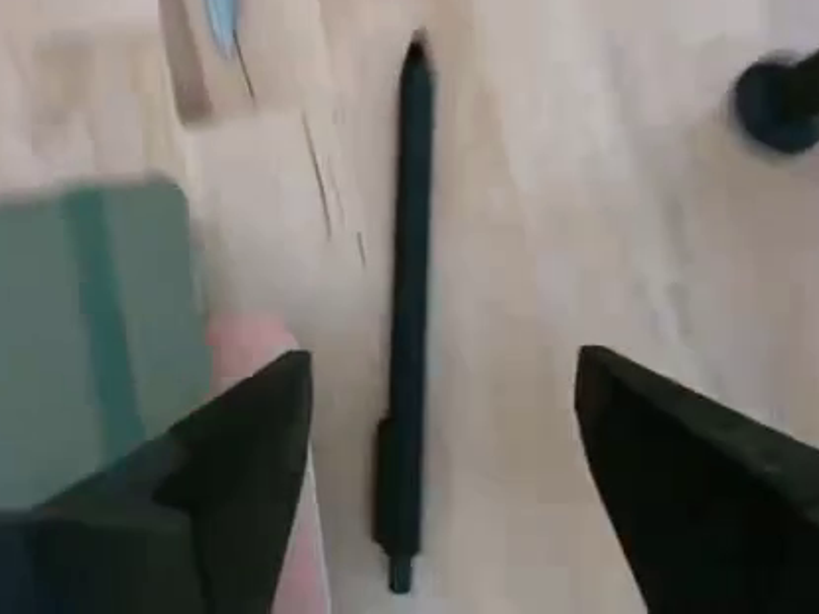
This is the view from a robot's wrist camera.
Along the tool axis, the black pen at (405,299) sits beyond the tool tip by 6 centimeters.
